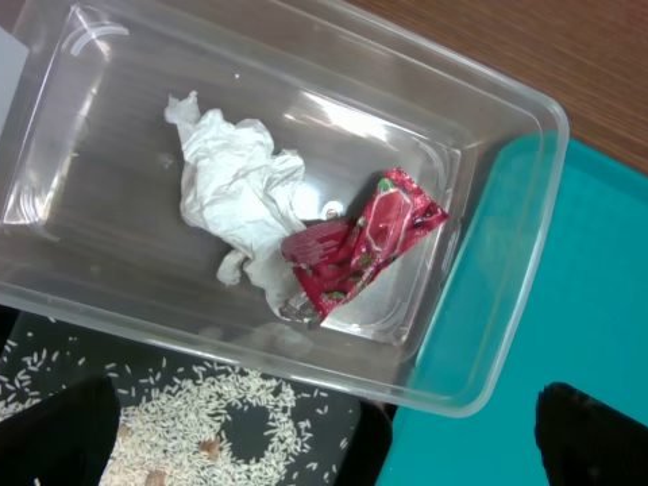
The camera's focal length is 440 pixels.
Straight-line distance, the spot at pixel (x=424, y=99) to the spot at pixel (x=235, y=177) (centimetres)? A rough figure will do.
14 centimetres
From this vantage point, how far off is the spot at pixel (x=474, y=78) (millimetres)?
240 millimetres
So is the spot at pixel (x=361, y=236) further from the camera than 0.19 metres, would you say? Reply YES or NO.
YES
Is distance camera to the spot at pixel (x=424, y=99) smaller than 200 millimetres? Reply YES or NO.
NO
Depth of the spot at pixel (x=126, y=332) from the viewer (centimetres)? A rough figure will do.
21 centimetres
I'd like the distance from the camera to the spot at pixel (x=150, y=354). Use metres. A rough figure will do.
0.30 metres
